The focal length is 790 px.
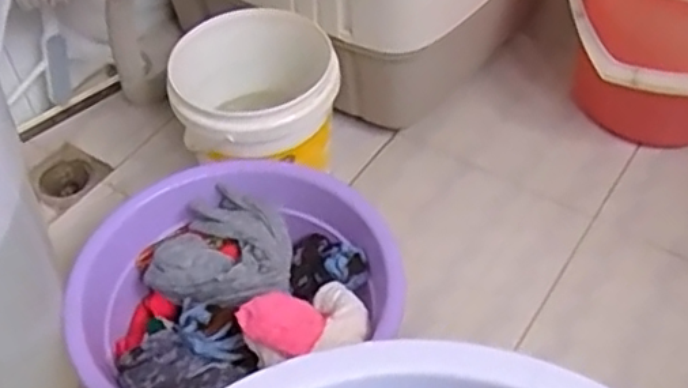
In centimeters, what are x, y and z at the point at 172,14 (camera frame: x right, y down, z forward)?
(-28.7, -29.9, 130.2)

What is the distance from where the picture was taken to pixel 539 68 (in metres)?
1.232

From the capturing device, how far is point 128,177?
108.1cm

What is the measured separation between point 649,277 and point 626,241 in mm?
53

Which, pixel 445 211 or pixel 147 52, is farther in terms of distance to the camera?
pixel 147 52

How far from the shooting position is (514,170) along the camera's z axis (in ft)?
3.479

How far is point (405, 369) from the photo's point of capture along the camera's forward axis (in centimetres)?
50.4

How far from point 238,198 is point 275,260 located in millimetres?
104

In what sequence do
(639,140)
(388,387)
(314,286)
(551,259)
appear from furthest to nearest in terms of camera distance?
(639,140), (551,259), (314,286), (388,387)

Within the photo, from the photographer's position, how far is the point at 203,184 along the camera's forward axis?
3.029 ft

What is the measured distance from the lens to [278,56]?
41.59 inches

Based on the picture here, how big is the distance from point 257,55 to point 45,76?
320mm

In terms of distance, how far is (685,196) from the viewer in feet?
3.402

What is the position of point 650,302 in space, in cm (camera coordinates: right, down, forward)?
(36.8, 13.0, 95.3)

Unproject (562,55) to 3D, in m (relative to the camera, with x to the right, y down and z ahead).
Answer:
(0.353, -0.225, 1.279)

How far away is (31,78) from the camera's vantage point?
1.093 metres

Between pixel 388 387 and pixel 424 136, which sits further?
pixel 424 136

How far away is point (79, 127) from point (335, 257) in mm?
521

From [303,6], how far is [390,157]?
243mm

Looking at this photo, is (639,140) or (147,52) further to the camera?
(147,52)

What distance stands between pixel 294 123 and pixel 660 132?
0.528m

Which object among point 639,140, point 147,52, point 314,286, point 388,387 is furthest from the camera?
point 147,52

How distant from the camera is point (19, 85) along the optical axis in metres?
1.085
